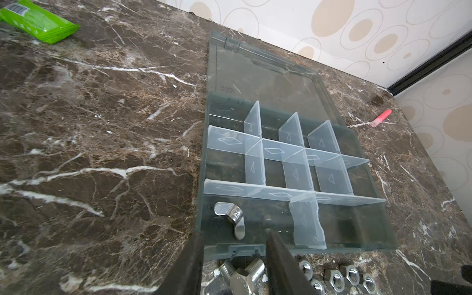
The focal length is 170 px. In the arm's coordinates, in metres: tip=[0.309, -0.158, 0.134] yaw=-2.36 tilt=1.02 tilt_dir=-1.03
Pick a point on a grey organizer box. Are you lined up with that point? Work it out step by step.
Grey organizer box: pixel (277, 166)
Spot straight below the gripper: (194, 245)
Offset right in the picture: about 0.130 m
Offset up in the picture: about 0.111 m
Picture right, in the arm's axes = (cos(yaw), sin(yaw)) = (cos(-2.36), sin(-2.36)) = (-0.710, -0.704)
Picture up, in the arm's axes = (-sin(yaw), cos(yaw)) = (0.704, -0.710)
Move = offset right * picture right + offset up * picture up = 0.130 * (-0.710, -0.704) + 0.111 * (0.704, -0.710) = (-0.014, -0.170) m
Target = tip + move = (0.309, -0.158) + (-0.014, -0.170) = (0.295, -0.328) m
Length of the move = sqrt((-0.014)^2 + (-0.170)^2) = 0.171 m
Lined up (within 0.02 m)? 0.171 >= 0.02, so no
